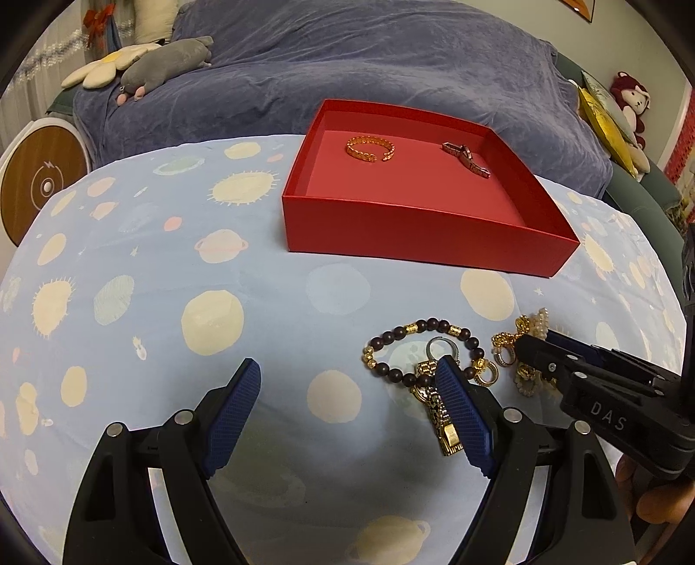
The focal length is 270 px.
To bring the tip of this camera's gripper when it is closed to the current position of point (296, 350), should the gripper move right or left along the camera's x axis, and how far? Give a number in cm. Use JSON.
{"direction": "left", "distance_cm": 3.0}

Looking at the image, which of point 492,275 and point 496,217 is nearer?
point 492,275

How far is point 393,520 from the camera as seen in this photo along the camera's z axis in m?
0.10

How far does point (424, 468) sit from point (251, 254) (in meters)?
0.18

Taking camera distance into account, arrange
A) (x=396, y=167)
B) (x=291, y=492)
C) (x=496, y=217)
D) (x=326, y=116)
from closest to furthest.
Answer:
(x=291, y=492)
(x=496, y=217)
(x=396, y=167)
(x=326, y=116)

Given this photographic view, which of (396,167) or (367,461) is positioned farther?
(396,167)

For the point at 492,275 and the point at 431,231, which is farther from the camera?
the point at 492,275

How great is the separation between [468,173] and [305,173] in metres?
0.21

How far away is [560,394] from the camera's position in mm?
141

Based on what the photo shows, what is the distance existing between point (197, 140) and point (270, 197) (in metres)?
0.71

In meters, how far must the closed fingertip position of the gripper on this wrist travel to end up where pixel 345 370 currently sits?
0.02

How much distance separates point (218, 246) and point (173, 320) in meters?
0.07

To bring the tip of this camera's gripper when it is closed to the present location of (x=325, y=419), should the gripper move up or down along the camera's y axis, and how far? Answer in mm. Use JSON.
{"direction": "down", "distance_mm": 32}

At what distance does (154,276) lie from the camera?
0.17 meters

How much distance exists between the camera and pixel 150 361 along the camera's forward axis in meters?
0.13

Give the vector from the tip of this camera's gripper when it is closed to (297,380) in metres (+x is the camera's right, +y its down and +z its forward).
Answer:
(-0.028, 0.013, 0.011)

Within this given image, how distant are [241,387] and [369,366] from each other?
0.08m

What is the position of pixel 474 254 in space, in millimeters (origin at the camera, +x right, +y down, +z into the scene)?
(95, -29, 187)

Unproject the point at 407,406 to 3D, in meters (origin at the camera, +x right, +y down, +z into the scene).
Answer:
(0.032, 0.063, 0.138)

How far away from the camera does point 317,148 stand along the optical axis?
278 millimetres

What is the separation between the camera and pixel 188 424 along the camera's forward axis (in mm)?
65

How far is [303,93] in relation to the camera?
59.9 centimetres

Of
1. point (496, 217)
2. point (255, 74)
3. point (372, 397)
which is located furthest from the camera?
point (255, 74)

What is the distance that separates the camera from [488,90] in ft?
2.35

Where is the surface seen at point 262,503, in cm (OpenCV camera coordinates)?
(-4.3, 10.6, 9.9)

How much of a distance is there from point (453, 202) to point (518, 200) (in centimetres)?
9.1

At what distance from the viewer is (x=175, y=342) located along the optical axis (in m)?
0.14
